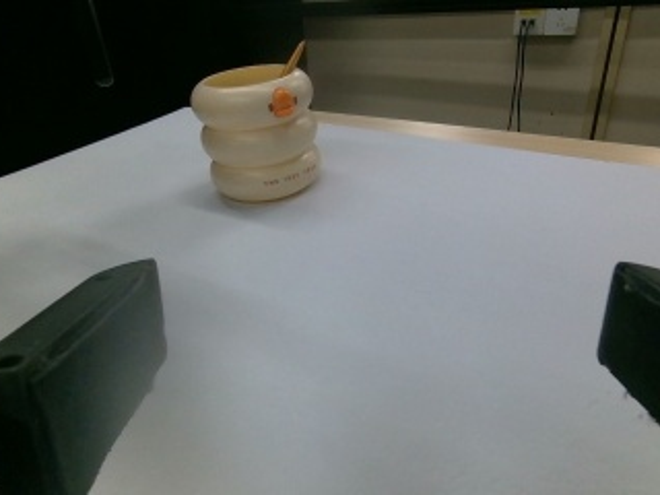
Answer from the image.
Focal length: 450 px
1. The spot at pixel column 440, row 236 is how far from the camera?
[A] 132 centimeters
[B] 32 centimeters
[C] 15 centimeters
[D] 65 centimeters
[B]
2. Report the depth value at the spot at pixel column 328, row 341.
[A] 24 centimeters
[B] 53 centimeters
[A]
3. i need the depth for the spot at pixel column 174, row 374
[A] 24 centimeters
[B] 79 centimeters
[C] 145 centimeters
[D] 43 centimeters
[A]
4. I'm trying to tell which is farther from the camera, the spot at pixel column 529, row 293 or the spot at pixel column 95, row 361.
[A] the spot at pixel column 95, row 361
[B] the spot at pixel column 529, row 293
[B]
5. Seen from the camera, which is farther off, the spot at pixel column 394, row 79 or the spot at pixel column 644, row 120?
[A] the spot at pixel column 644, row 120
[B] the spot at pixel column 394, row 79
[B]
